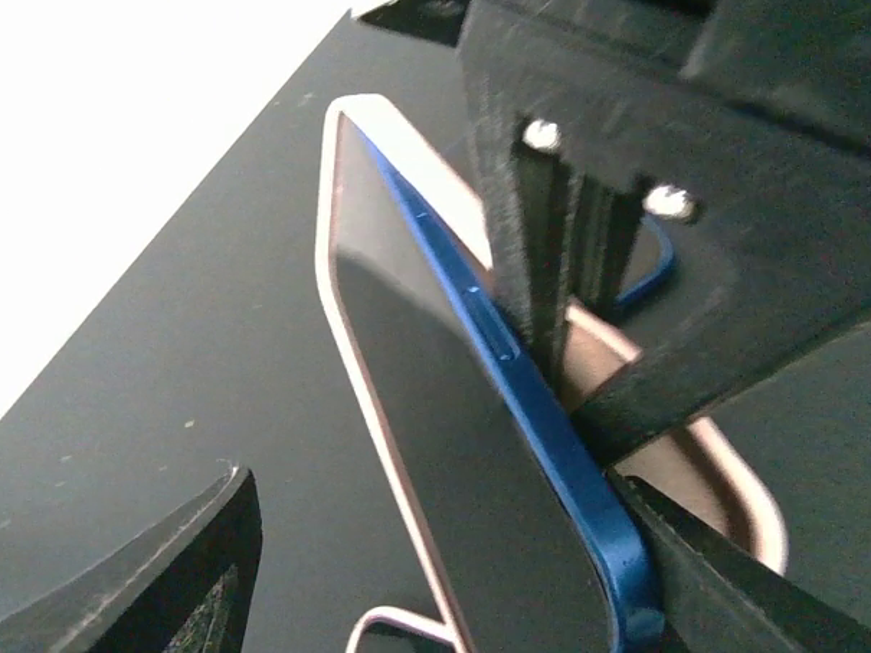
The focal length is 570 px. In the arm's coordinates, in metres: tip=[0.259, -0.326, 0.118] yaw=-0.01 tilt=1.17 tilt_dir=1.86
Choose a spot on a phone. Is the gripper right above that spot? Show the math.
Phone: pixel (491, 462)
Where the gripper would land: (645, 599)
Gap right in the image ~ 0.000 m
Gap up in the image ~ 0.014 m
Image right, in the arm's axes = (cos(yaw), sin(yaw)) = (cos(-0.01), sin(-0.01)) = (1.000, -0.010)
Image up, in the arm's axes = (-sin(yaw), cos(yaw)) = (0.010, 1.000)
Move = gap right * image right + gap up * image up = 0.000 * (1.000, -0.010) + 0.014 * (0.010, 1.000) = (0.000, 0.014) m
Target = tip + move = (0.259, -0.326) + (0.000, 0.014) = (0.259, -0.312) m
Distance to move = sqrt(0.000**2 + 0.014**2) = 0.014 m
Lined up (within 0.02 m)? 0.014 < 0.02, so yes
